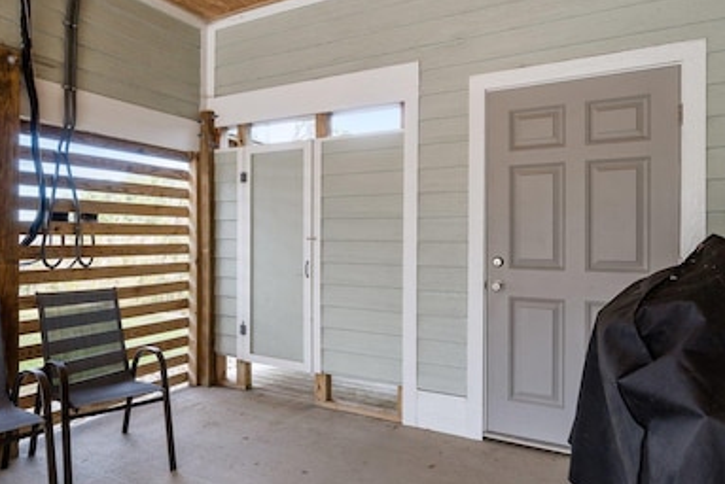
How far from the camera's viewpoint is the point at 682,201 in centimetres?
309

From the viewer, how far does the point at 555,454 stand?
330 cm

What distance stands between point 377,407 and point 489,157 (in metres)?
1.88

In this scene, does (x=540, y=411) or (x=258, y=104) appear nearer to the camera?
(x=540, y=411)

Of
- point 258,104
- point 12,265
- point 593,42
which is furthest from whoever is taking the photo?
point 258,104

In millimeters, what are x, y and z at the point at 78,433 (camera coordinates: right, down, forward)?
(-1775, 1202, 3106)

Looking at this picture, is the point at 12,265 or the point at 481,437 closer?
the point at 12,265

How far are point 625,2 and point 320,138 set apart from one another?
194cm

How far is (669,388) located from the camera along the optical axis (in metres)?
1.07

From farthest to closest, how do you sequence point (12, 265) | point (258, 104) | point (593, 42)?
1. point (258, 104)
2. point (593, 42)
3. point (12, 265)

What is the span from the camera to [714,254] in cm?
173

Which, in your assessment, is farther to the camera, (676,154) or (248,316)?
(248,316)

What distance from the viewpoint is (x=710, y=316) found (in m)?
1.23

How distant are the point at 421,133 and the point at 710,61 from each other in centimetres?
149

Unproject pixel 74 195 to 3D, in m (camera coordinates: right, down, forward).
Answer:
(-1.82, -0.29, 3.14)

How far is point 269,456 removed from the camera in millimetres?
2998

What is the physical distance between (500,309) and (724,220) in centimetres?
116

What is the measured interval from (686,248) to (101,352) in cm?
318

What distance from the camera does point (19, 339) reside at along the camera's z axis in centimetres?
283

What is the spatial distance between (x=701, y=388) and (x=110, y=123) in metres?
3.48

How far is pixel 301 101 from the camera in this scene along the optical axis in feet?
13.0

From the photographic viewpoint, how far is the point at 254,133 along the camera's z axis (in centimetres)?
426

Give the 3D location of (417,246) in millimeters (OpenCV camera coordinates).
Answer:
(329, 32, 3648)
